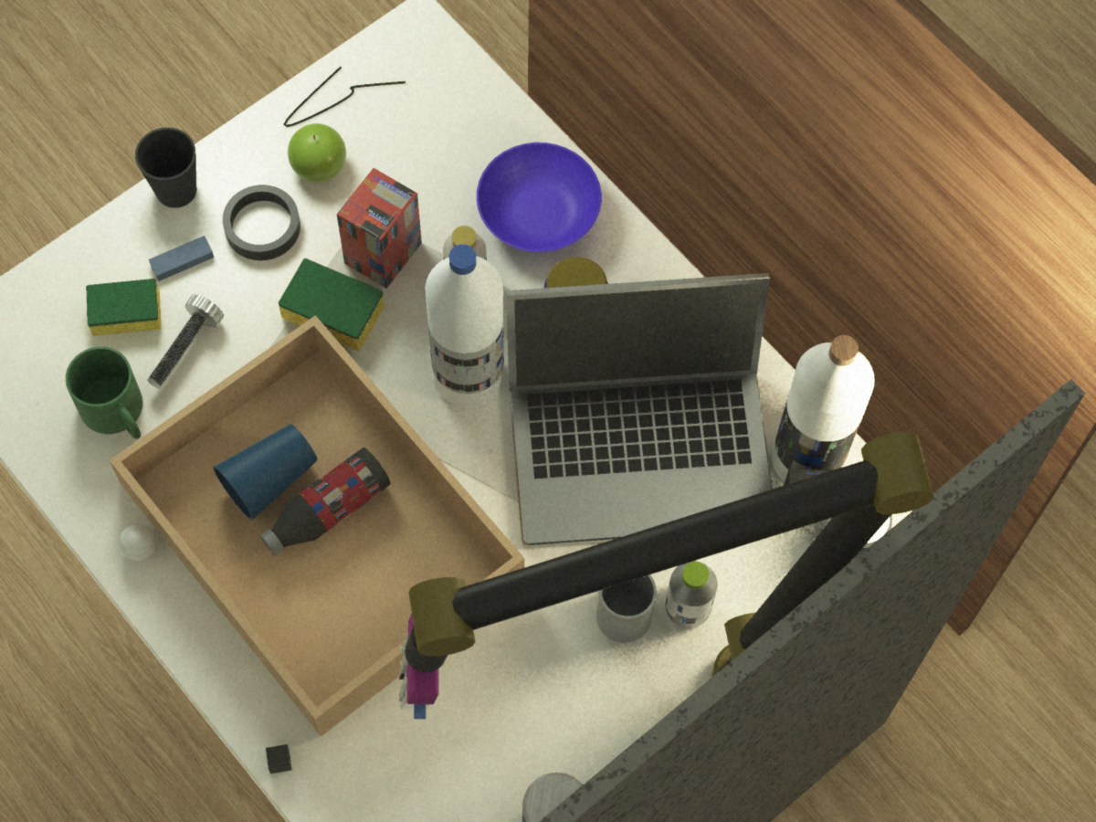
**Along the viewing direction, how far away is the sponge at (332, 302) (feet)?**
8.5

**Estimate depth: the cube at (279, 759). I need it in feet.**
7.8

**what depth is the bottle at (690, 594) at
I need it in feet.**
7.8

**Range to pixel (985, 108) (feet)?**
7.4

**From where the camera is, is pixel (180, 674) the more distant one compared to pixel (616, 173)?**
Nope.

**How much distance lies between the sponge at (332, 302) and the bottle at (690, 594), point to point (feet)?**
1.9

**What distance is pixel (967, 555) from the camera at (feet)?**
7.8

